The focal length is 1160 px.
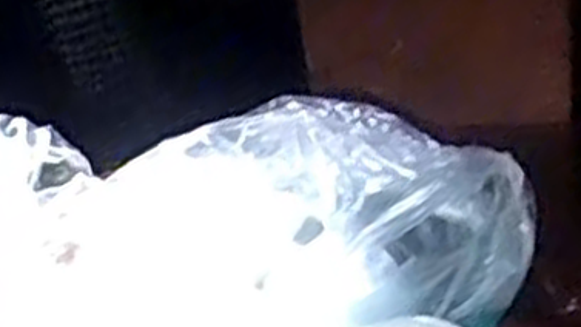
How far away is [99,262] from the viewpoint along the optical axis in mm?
567

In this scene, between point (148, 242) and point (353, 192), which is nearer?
point (353, 192)

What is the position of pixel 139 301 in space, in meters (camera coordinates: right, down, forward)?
(-0.072, 0.066, 0.552)

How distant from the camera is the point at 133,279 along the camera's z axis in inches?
22.08

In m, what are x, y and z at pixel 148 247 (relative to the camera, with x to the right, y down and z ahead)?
(-0.070, 0.041, 0.567)

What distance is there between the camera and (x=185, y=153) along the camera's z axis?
0.582 metres

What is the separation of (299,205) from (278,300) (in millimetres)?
47

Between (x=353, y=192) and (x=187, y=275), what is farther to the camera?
(x=187, y=275)

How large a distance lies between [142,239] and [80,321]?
51mm

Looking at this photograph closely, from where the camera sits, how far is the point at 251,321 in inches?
21.24

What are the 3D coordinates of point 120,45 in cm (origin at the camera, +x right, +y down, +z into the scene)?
(-11.0, -7.6, 74.8)

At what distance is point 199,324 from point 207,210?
60 mm

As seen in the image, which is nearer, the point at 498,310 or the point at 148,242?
the point at 498,310

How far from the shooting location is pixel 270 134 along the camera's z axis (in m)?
0.545

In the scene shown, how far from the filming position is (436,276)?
51.6 cm

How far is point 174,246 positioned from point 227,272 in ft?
0.102

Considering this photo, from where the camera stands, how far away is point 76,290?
557 millimetres

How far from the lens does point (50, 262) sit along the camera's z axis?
1.829ft

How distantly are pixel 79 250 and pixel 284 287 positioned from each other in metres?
0.105

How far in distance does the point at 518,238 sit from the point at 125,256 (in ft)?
0.620

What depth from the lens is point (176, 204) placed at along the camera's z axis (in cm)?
57.5
